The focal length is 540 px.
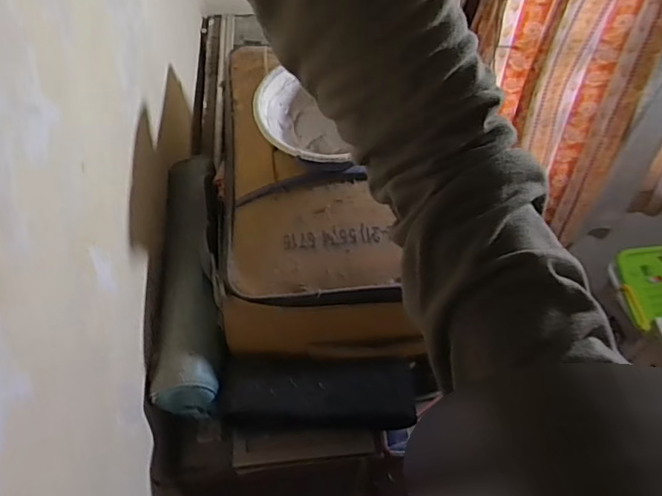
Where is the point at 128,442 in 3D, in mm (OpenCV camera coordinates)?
(-241, 231, 639)

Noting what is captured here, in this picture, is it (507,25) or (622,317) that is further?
(622,317)

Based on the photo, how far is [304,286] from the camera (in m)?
0.697

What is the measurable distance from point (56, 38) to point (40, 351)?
0.284 metres

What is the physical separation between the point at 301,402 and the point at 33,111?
48.1 cm

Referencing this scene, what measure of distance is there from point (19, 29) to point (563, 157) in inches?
74.46

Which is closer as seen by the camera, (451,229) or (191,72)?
(451,229)

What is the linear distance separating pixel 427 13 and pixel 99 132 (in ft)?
1.585

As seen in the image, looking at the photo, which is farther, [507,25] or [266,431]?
[507,25]

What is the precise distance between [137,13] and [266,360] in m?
0.521

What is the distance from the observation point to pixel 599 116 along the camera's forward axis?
5.901 feet

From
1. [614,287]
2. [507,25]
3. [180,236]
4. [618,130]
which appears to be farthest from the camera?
[614,287]

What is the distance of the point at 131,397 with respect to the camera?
66.0 centimetres

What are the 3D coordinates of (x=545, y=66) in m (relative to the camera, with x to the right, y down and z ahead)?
(0.675, -0.572, 1.698)

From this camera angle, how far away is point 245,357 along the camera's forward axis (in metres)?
0.707

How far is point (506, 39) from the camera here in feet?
5.436

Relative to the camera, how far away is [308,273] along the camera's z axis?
71.2cm

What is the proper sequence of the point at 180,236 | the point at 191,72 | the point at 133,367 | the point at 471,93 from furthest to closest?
the point at 191,72 > the point at 180,236 > the point at 133,367 > the point at 471,93

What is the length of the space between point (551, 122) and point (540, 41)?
0.350m

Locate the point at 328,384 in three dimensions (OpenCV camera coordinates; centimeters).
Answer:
(-0.4, 18.6, 73.5)

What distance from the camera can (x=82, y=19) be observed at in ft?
1.872

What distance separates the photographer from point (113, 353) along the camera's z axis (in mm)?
604

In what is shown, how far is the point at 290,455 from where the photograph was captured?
73.2cm
